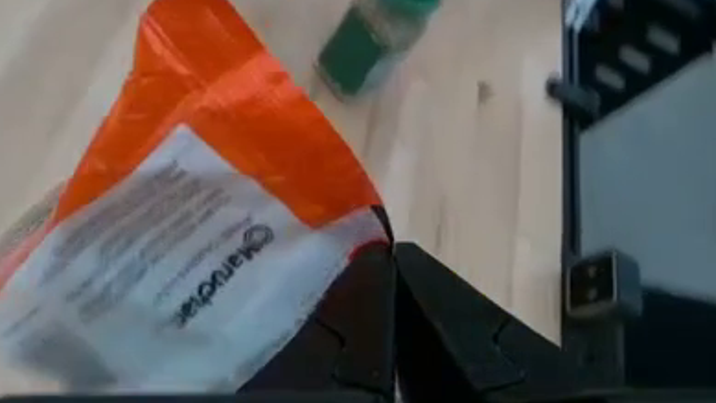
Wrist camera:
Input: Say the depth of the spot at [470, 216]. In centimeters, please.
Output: It's about 46.1 cm away.
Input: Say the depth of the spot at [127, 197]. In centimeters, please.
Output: It's about 11.6 cm away.
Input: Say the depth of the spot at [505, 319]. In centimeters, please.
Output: It's about 7.6 cm away.
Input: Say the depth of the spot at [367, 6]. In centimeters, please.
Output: It's about 38.2 cm away.
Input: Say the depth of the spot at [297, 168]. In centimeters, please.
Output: It's about 11.8 cm away.
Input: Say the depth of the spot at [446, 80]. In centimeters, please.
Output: It's about 50.9 cm away.
